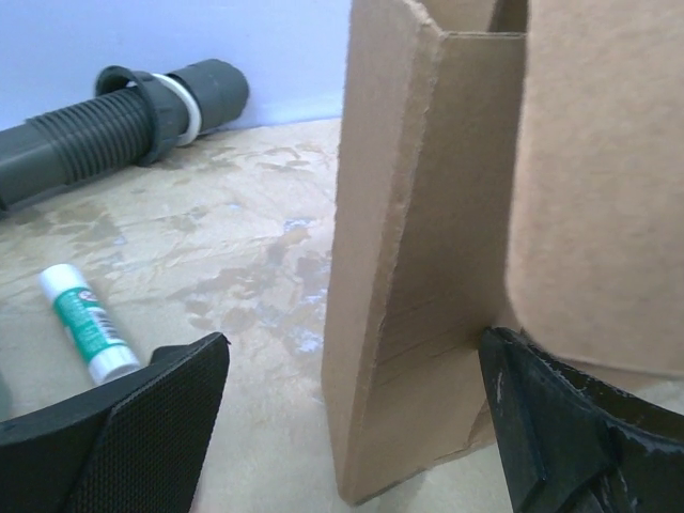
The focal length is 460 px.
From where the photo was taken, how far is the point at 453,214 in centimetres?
10.8

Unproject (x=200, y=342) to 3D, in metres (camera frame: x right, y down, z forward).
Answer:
(-0.038, 0.024, 0.130)

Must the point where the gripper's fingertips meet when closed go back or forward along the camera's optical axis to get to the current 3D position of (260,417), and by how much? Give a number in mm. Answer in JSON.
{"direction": "forward", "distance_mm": 72}

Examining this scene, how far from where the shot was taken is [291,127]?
0.428 m

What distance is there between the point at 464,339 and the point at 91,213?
277mm

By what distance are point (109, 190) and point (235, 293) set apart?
0.457 ft

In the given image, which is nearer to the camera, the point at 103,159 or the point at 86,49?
the point at 103,159

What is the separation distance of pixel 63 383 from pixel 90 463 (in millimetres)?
176

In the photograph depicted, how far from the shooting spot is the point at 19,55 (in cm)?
36.2

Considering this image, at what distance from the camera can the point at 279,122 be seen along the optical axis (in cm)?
46.7

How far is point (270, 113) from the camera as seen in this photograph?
46.0cm

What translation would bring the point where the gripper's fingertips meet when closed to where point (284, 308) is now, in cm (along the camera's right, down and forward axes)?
(-3.9, 0.5, 12.1)

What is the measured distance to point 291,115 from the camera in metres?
0.469

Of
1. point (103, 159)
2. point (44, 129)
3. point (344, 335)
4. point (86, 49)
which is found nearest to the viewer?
point (344, 335)

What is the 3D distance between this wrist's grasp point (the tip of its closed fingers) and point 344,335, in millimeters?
11

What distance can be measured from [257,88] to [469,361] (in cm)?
36.5

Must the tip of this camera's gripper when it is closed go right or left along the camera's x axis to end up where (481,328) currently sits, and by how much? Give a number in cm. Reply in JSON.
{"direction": "right", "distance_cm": 3.9}

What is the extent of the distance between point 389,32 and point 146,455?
10.1 centimetres

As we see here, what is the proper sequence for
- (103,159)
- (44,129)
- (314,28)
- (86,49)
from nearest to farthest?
(44,129) → (103,159) → (86,49) → (314,28)

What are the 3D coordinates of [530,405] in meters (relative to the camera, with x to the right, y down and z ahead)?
(0.045, 0.036, 0.106)

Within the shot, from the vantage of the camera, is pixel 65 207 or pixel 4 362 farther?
pixel 65 207

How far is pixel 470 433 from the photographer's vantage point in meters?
0.199

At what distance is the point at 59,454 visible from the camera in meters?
0.072

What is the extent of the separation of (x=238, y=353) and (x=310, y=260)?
8.0 centimetres

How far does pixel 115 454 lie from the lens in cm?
8.7

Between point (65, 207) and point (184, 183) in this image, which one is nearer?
point (65, 207)

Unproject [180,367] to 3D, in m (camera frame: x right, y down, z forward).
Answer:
(-0.038, 0.026, 0.112)
